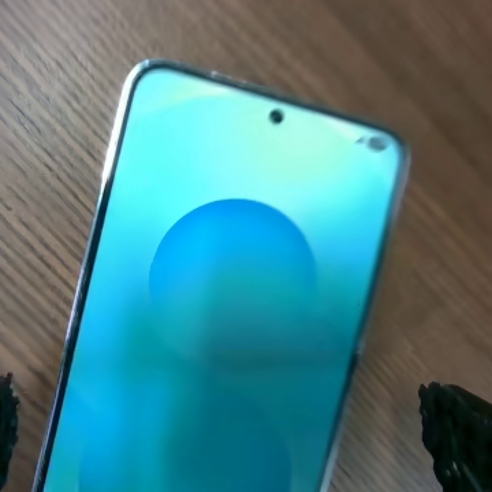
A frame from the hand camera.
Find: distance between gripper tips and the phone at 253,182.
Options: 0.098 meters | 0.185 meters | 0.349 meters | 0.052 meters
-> 0.052 meters
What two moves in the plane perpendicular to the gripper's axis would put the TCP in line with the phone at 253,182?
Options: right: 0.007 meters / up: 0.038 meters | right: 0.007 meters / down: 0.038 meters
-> right: 0.007 meters / up: 0.038 meters
